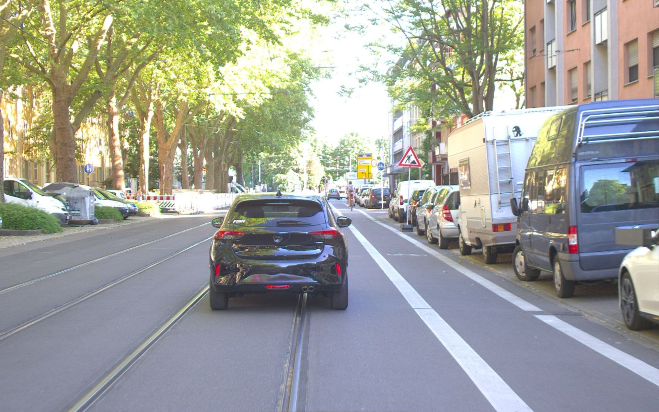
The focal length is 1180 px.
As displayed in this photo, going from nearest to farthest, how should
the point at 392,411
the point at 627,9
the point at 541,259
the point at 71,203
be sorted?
the point at 392,411 < the point at 541,259 < the point at 627,9 < the point at 71,203

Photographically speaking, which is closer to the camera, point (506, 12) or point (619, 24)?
point (619, 24)

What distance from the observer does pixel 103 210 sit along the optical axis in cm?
4887

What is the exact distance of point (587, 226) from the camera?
1590cm

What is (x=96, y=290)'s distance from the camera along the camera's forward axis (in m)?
17.6

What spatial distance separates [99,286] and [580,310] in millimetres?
7392

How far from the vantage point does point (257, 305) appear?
13.6 m

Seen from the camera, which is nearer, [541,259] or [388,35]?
[541,259]

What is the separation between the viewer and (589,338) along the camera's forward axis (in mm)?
12334

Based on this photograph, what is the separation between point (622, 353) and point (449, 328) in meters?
2.26

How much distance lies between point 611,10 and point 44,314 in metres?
32.4

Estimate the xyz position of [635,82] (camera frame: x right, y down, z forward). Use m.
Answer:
(10.43, -4.02, 39.78)

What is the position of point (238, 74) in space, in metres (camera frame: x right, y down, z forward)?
(-5.46, -7.76, 72.01)

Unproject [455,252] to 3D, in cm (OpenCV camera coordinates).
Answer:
(301, 118, 2758)

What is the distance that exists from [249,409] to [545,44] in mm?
51104

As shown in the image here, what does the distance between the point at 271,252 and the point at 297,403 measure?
206 inches

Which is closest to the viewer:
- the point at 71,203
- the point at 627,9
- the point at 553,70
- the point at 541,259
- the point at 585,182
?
the point at 585,182

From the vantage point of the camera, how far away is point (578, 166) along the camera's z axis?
16.2 m

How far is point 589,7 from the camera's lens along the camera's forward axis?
152ft

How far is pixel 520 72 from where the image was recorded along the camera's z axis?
220ft

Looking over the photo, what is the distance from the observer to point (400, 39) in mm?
64701

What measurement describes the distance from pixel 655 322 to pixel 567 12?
3835 cm
